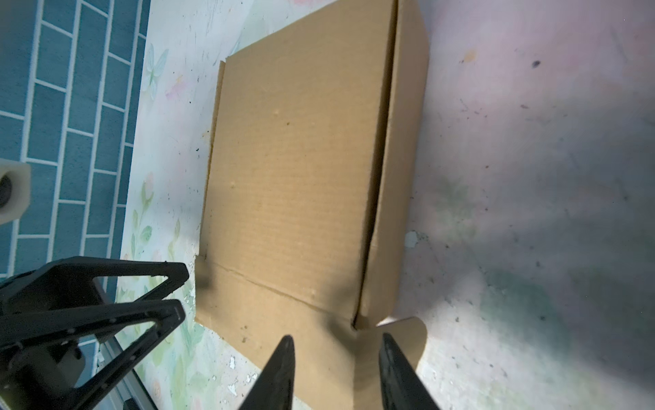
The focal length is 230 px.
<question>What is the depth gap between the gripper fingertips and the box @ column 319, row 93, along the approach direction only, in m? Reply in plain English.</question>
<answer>Projected onto the approach axis, the distance from the fingertips to the box @ column 319, row 93 comes to 0.074 meters.</answer>
